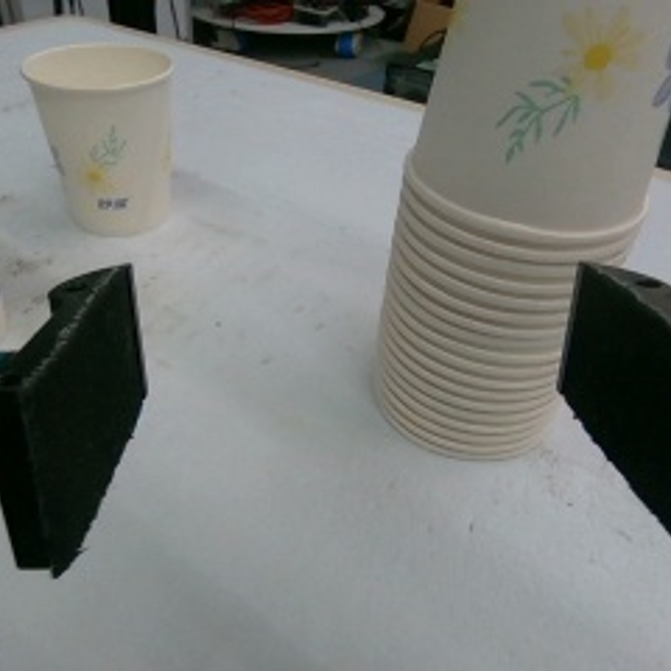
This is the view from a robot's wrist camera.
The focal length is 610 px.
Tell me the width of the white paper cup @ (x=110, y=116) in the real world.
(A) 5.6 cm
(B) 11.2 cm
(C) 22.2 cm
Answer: A
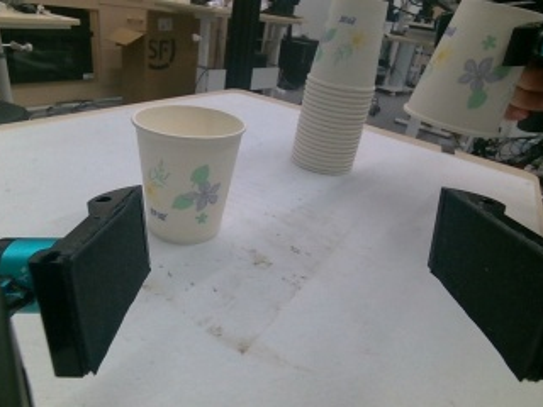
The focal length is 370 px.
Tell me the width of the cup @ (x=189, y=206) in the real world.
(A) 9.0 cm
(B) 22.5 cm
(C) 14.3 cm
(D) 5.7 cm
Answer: D
